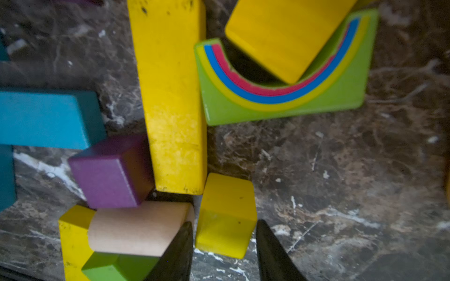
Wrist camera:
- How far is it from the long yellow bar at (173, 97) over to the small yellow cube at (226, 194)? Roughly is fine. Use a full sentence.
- The direct distance between the long yellow bar and the small yellow cube works out to 0.06 m.
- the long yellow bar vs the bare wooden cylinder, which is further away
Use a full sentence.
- Of the long yellow bar and the bare wooden cylinder, the one farther from the camera is the bare wooden cylinder.
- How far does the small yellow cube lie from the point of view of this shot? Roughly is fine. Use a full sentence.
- The small yellow cube sits 0.09 m from the camera.
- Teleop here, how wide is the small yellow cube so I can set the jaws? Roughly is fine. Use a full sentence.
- The small yellow cube is roughly 0.03 m across.
